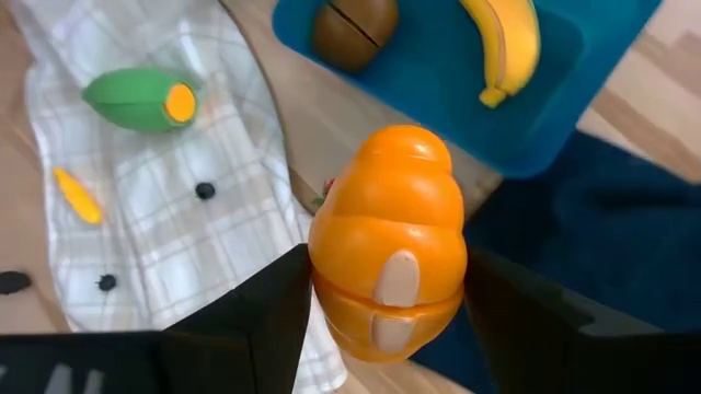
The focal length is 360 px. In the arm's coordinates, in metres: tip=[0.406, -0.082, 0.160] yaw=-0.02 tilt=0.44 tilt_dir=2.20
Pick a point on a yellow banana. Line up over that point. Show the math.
Yellow banana: at (504, 44)
Spot straight below the gripper: (392, 257)
Offset right in the image ≈ 0.047 m
Offset up in the image ≈ 0.112 m
Image right, in the arm's axes = (cos(yaw), sin(yaw)) = (cos(-0.02), sin(-0.02)) = (1.000, -0.020)
Image up, in the arm's axes = (-sin(yaw), cos(yaw)) = (0.020, 1.000)
Move = offset right × image right + offset up × image up = 0.047 × (1.000, -0.020) + 0.112 × (0.020, 1.000) = (0.049, 0.111) m
Goal = tip + move = (0.406, -0.082) + (0.049, 0.111) = (0.455, 0.029) m
Distance to move = √(0.049² + 0.111²) = 0.121 m
Already lined up (within 0.02 m)? 0.121 ≥ 0.02, so no
